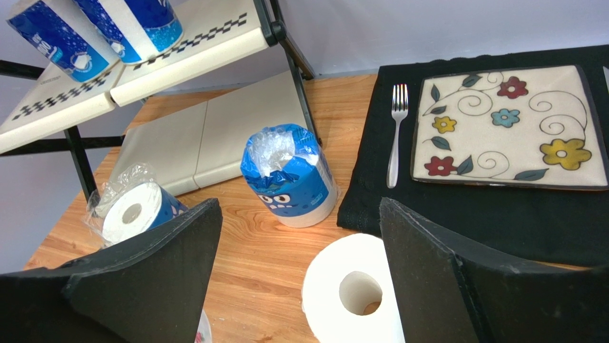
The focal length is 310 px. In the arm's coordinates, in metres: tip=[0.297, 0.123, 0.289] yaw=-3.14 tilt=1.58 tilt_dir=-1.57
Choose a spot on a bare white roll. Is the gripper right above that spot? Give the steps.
Bare white roll: pixel (348, 282)
Where the gripper would land: (381, 329)
Error right in the picture: about -0.014 m
Error up in the picture: about 0.021 m
Picture right, in the arm's axes = (cos(yaw), sin(yaw)) = (cos(-3.14), sin(-3.14)) = (-1.000, -0.002)
Picture up, in the arm's axes = (-sin(yaw), cos(yaw)) = (0.002, -1.000)
Move = error right * picture right + error up * picture up = -0.014 * (-1.000, -0.002) + 0.021 * (0.002, -1.000) = (0.014, -0.021) m
New position = tip + move = (0.297, 0.123) + (0.014, -0.021) = (0.311, 0.102) m
Length of the move = sqrt(0.014^2 + (-0.021)^2) = 0.025 m
Lined up (within 0.02 m)? 0.025 >= 0.02, so no
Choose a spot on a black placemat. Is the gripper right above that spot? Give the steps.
Black placemat: pixel (540, 224)
Where the gripper would land: (381, 329)
Error right in the picture: about 0.193 m
Error up in the picture: about 0.090 m
Picture right, in the arm's axes = (cos(yaw), sin(yaw)) = (cos(-3.14), sin(-3.14)) = (-1.000, -0.002)
Picture up, in the arm's axes = (-sin(yaw), cos(yaw)) = (0.002, -1.000)
Move = error right * picture right + error up * picture up = 0.193 * (-1.000, -0.002) + 0.090 * (0.002, -1.000) = (-0.193, -0.090) m
New position = tip + move = (0.297, 0.123) + (-0.193, -0.090) = (0.104, 0.033) m
Length of the move = sqrt((-0.193)^2 + (-0.090)^2) = 0.213 m
Lined up (within 0.02 m)? 0.213 >= 0.02, so no
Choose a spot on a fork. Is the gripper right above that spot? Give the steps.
Fork: pixel (400, 88)
Where the gripper would land: (381, 329)
Error right in the picture: about 0.097 m
Error up in the picture: about 0.362 m
Picture right, in the arm's axes = (cos(yaw), sin(yaw)) = (cos(-3.14), sin(-3.14)) = (-1.000, -0.002)
Picture up, in the arm's axes = (-sin(yaw), cos(yaw)) = (0.002, -1.000)
Move = error right * picture right + error up * picture up = 0.097 * (-1.000, -0.002) + 0.362 * (0.002, -1.000) = (-0.096, -0.362) m
New position = tip + move = (0.297, 0.123) + (-0.096, -0.362) = (0.201, -0.239) m
Length of the move = sqrt((-0.096)^2 + (-0.362)^2) = 0.375 m
Lined up (within 0.02 m)? 0.375 >= 0.02, so no
